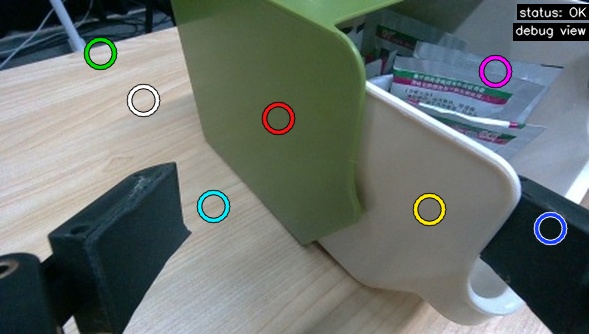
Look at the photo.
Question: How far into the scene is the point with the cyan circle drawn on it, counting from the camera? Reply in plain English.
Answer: 19.7 centimetres.

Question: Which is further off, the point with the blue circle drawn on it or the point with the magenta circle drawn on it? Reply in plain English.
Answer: The more distant is the point with the magenta circle drawn on it.

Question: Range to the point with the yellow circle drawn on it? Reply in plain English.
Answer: Maybe 8.4 centimetres.

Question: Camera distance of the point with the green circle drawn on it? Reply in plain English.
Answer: 32.3 centimetres or so.

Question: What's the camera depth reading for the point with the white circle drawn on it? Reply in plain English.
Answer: It's about 27.1 centimetres away.

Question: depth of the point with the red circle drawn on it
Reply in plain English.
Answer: About 13.1 centimetres.

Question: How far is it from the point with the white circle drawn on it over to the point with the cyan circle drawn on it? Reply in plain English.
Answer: Looks like 14.0 centimetres.

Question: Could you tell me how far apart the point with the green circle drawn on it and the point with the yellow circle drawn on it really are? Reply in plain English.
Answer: Best guess: 36.9 centimetres.

